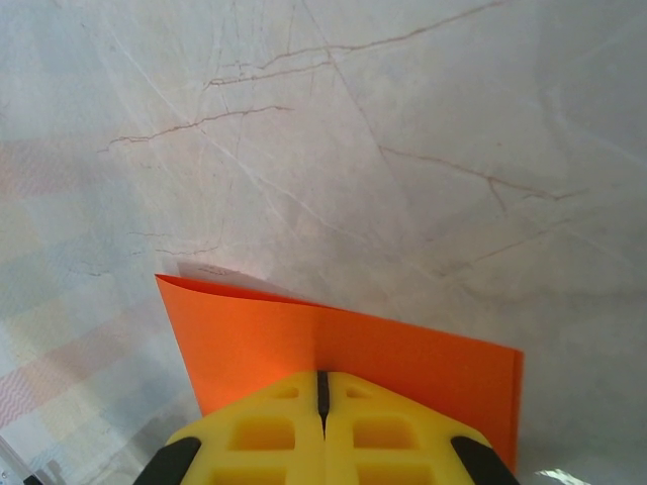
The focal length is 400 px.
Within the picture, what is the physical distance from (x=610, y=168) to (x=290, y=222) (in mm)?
54

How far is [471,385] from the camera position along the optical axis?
71 millimetres

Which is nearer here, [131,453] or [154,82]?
[154,82]

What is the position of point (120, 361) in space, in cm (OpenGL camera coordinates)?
(-8.4, -5.0, -16.8)

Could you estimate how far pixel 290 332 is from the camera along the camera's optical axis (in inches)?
3.60

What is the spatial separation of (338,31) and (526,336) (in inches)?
2.20

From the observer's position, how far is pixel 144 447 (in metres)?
0.194

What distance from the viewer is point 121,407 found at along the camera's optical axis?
191mm

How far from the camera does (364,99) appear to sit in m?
0.063

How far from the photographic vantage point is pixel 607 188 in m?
0.049

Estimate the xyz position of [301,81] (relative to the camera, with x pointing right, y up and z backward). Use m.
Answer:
(-0.003, 0.028, -0.068)

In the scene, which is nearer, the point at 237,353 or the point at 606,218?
the point at 606,218

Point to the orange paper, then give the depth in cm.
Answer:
(414, 354), 7.5 cm

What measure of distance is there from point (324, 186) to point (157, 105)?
1.90 inches

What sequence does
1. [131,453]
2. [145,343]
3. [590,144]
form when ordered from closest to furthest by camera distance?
[590,144]
[145,343]
[131,453]

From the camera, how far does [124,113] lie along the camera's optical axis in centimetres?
10.1

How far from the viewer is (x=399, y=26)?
56 mm

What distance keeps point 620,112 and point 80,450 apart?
34.8 centimetres
